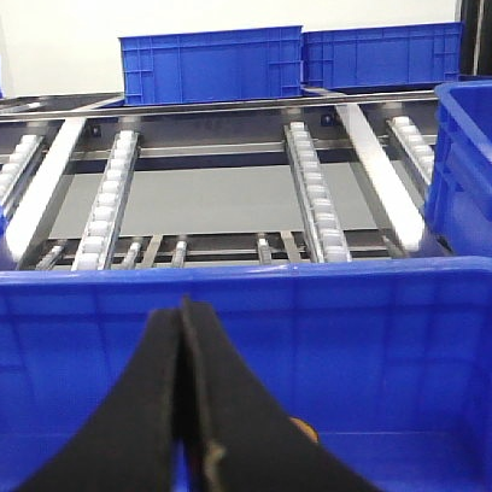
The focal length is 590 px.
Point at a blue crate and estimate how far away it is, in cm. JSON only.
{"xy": [239, 64], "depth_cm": 130.4}
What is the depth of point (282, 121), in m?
0.997
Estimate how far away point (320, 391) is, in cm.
44.3
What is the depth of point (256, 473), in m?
0.064
